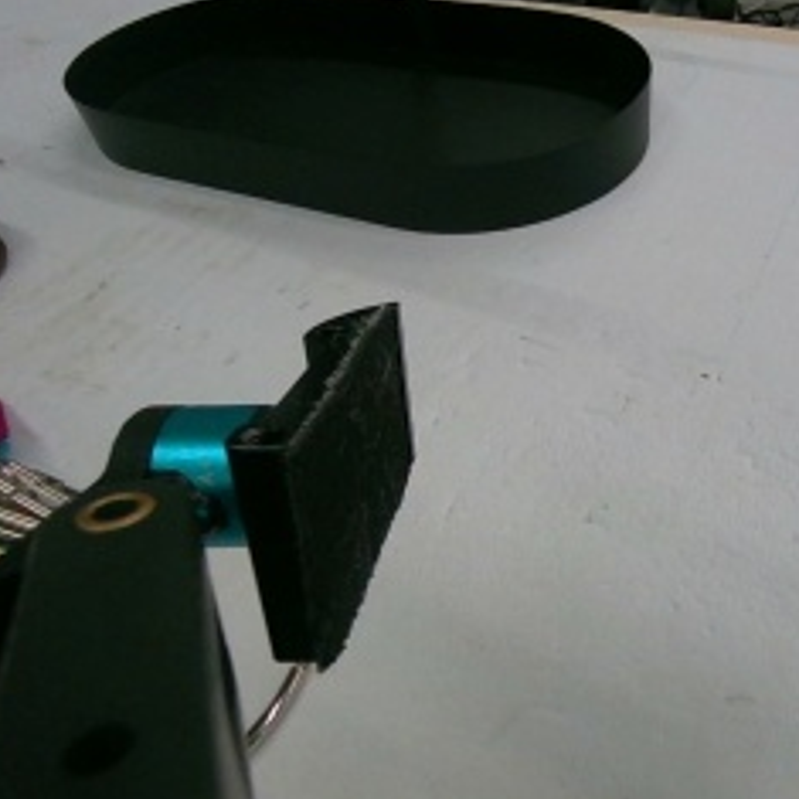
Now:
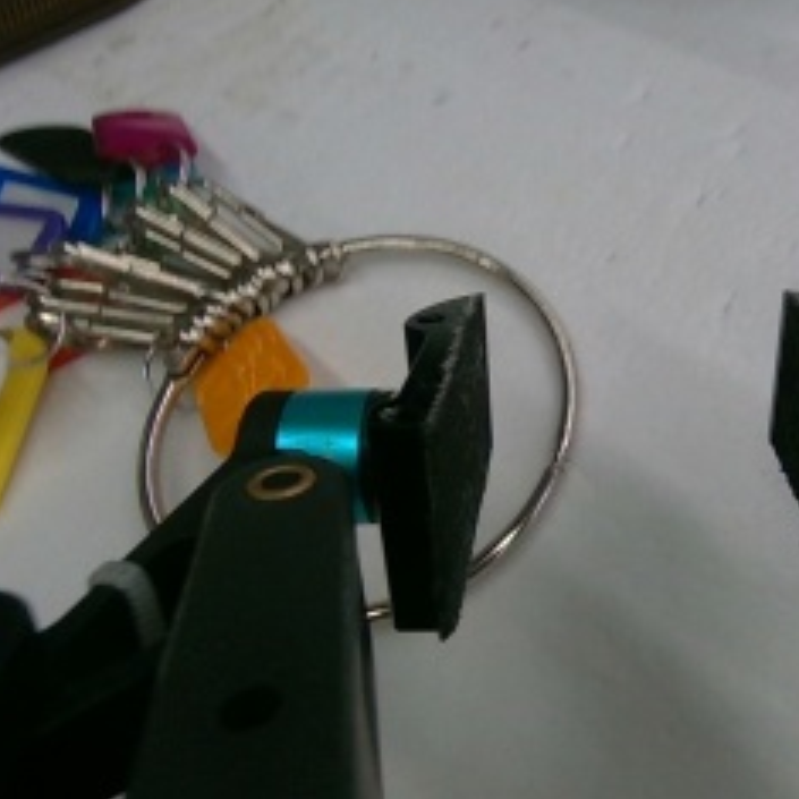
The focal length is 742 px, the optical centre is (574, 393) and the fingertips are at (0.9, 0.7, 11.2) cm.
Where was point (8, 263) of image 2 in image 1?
out of view
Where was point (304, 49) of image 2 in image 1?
[118, 327]
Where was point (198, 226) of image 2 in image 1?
[2, 501]
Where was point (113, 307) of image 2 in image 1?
out of view
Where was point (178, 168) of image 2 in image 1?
out of view
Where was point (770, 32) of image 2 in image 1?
[500, 274]
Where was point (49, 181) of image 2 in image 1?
out of view
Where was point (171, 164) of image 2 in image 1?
out of view
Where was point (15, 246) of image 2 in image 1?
out of view
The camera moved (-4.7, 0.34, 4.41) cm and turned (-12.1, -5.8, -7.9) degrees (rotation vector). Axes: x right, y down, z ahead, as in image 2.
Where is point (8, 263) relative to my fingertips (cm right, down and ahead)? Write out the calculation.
Same point in image 1: out of view, so can't triangulate
Depth by eye ≈ 17.0 cm
Right of the camera = (x - centre x) * depth / focal length = (8 - 574) * 17.0 / 742 = -13.0 cm
Down from the camera = (y - centre y) * depth / focal length = (263 - 393) * 17.0 / 742 = -3.0 cm
Offset = (right, down, depth) - fingertips = (-13.0, -3.0, 17.0) - (0.9, 0.7, 11.2) = (-13.9, -3.7, 5.8) cm
Between the fingers? no
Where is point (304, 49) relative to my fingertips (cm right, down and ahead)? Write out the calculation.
Same point in image 1: (118, 327)
Lens distortion: small
Without the rotation = (118, 327) rotated by (12.1, 5.8, 7.9) degrees = (220, 114)
Disparity in x = 220 - 304 = -84 px
Pixels from centre = 220 - 574 = -354 px
Depth = (focal length * move right - pixels from centre * move ahead) / disparity = (742 * (-4.7) - (-354) * 4.41) / (-84) = (-3487.4 - (-1561.14)) / (-84) = -1926.26 / (-84) = 22.9 cm
Right of the camera = (x - centre x) * depth / focal length = (304 - 574) * 22.9 / 742 = -8.3 cm
Down from the camera = (y - centre y) * depth / focal length = (49 - 393) * 22.9 / 742 = -10.6 cm
Offset = (right, down, depth) - fingertips = (-8.3, -10.6, 22.9) - (0.9, 0.7, 11.2) = (-9.2, -11.3, 11.7) cm
Between the fingers? no
